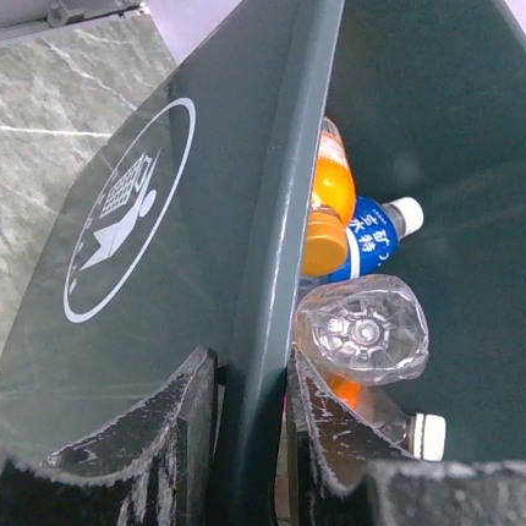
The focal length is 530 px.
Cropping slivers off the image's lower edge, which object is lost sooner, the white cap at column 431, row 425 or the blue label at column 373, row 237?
the white cap
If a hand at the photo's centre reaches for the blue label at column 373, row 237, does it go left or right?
right
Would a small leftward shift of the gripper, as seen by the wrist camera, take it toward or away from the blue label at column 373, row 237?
away from
